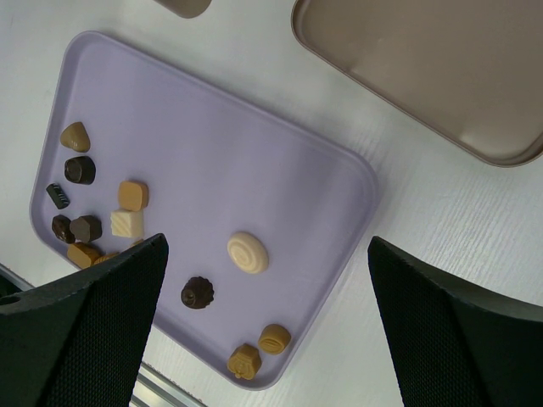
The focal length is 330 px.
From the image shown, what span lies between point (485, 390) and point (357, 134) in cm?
19.1

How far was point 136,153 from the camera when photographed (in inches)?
11.99

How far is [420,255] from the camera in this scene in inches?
9.22

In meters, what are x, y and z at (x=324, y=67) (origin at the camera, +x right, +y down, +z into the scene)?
(0.037, -0.098, 0.240)

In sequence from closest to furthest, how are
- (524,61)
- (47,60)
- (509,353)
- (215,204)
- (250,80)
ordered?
(509,353) → (524,61) → (250,80) → (215,204) → (47,60)

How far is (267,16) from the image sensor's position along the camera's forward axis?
0.249 m

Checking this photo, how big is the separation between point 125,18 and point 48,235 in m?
0.236

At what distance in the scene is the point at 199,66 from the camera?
27.4 centimetres

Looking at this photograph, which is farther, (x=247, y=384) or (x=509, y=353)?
(x=247, y=384)

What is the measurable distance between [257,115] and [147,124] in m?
0.107

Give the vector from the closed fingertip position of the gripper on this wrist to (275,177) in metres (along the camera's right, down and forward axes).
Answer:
(0.005, -0.038, 0.112)

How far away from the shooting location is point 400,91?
0.736 ft

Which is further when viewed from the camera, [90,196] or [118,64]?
[90,196]

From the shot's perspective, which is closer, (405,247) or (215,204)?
(405,247)

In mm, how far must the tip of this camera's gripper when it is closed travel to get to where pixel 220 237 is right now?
143

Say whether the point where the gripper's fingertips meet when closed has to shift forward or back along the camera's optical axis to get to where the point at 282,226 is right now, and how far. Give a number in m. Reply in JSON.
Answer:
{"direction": "forward", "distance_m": 0.116}

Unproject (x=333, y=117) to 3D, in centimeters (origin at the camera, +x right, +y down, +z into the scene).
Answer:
(4.4, -6.2, 24.2)

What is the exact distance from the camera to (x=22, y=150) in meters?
0.359

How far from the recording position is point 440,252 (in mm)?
229

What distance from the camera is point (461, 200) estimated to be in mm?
221

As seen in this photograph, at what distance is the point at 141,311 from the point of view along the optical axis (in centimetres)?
12.0

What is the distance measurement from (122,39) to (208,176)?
0.149 metres

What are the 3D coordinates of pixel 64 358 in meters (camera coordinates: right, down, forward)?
(-0.049, 0.036, 0.077)

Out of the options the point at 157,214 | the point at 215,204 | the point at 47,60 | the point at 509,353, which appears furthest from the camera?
the point at 47,60

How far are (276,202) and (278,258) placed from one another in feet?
0.150

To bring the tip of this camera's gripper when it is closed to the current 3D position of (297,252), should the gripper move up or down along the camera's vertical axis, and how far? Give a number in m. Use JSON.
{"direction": "down", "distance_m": 0.021}

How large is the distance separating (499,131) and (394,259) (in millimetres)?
148
